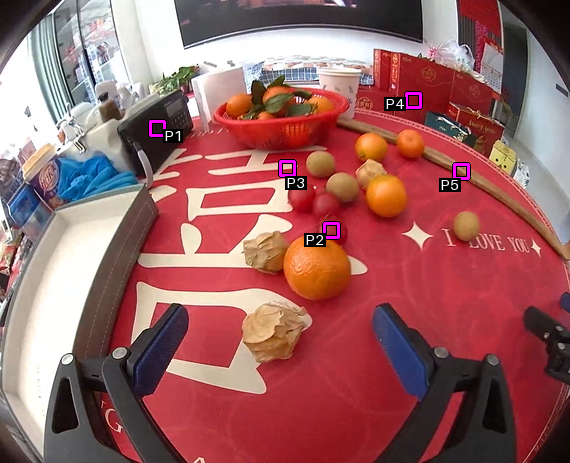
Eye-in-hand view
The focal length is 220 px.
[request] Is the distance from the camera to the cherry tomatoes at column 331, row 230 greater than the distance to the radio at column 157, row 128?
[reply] nope
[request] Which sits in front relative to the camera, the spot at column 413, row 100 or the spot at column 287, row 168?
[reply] the spot at column 287, row 168
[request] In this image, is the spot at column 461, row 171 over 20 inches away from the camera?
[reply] nope
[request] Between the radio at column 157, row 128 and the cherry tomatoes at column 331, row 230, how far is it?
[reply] 10.6 inches
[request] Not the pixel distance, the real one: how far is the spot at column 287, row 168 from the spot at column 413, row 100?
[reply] 49.8 inches
